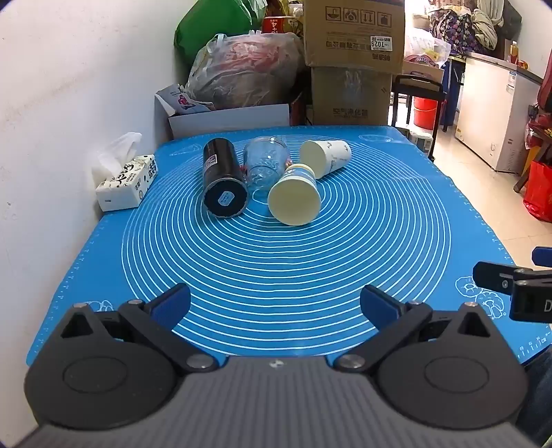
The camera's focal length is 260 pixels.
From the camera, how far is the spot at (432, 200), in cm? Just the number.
38.4
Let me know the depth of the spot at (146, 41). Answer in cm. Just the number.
52.0
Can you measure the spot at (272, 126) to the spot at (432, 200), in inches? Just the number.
18.6
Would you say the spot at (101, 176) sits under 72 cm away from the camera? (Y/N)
Y
